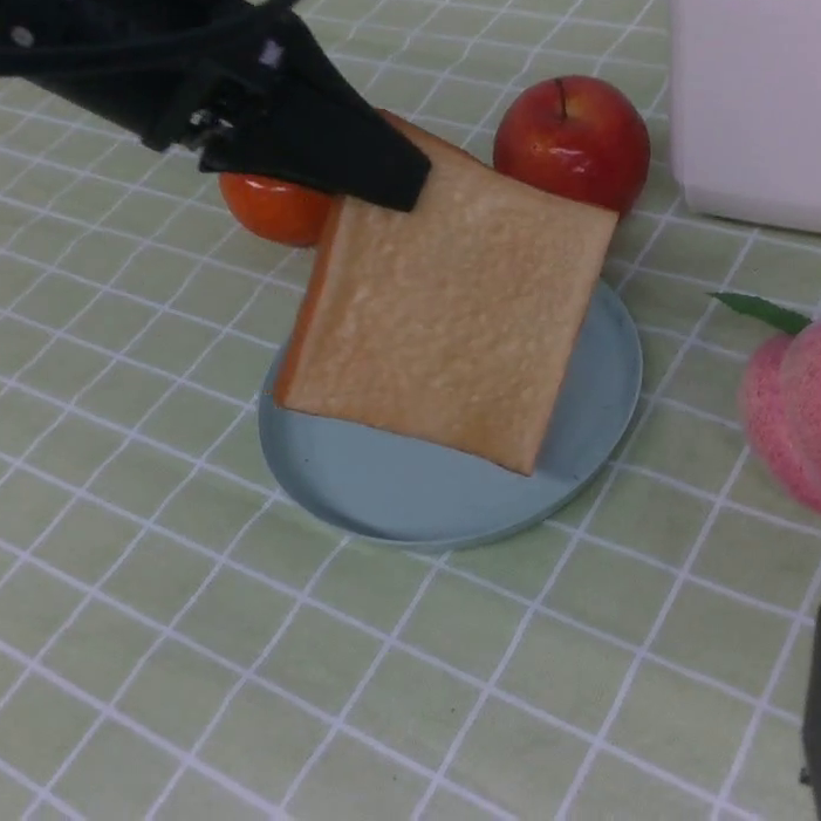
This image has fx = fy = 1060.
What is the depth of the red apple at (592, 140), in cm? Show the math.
Actual size ≈ 7.6 cm
Opposite edges: (505, 114), (649, 158)
Size in pixels = √((649 − 505)² + (158 − 114)²) = 151 px
Distance = focal length × actual size ÷ size in pixels = 1060 × 7.6 ÷ 151 = 53.4 cm
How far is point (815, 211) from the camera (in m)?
0.50
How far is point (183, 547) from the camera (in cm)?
50.4
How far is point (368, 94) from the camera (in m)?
0.70
